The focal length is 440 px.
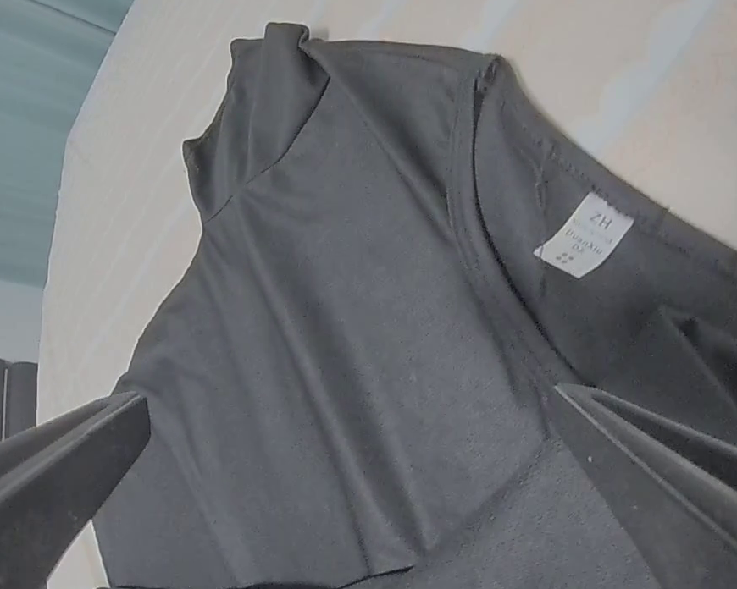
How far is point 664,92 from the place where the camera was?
131mm

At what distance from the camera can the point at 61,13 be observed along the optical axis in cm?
106.8

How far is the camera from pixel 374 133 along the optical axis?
206 mm

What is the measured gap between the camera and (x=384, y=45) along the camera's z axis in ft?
0.697

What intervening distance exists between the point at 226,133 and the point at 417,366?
0.248 meters

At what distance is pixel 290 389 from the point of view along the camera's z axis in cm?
24.0

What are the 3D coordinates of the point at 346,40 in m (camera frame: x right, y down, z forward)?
(-0.012, -0.152, 0.234)

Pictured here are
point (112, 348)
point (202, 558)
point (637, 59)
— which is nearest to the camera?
point (637, 59)

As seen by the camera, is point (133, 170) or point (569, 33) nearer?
point (569, 33)

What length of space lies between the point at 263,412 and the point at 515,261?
171 mm

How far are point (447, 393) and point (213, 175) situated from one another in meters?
0.258

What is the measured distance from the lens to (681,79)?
0.414 ft

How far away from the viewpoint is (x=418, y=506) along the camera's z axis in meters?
0.184

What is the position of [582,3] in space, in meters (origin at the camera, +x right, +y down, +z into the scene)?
(0.095, -0.118, 0.150)

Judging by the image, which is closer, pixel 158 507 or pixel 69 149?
pixel 158 507

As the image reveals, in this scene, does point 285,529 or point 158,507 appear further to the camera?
point 158,507

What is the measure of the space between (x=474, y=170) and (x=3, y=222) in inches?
95.06

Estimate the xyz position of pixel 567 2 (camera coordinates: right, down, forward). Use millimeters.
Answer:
(91, -122, 154)

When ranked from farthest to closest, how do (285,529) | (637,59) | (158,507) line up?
1. (158,507)
2. (285,529)
3. (637,59)

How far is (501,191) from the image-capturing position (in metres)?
0.170

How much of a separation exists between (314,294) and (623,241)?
15.1cm

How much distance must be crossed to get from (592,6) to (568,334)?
13.4 cm

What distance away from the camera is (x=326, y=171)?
24.7 centimetres
